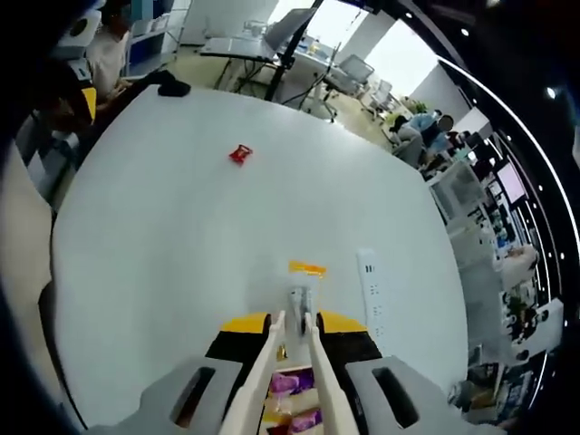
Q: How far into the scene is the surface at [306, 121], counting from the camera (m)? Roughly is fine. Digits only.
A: 0.52
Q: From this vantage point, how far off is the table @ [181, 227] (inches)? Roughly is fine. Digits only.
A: 9
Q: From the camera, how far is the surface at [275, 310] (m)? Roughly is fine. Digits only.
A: 0.24
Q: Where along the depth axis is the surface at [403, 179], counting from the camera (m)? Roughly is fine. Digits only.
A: 0.64
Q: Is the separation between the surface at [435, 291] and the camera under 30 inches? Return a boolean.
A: true
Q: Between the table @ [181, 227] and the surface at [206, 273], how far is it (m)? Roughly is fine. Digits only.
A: 0.07
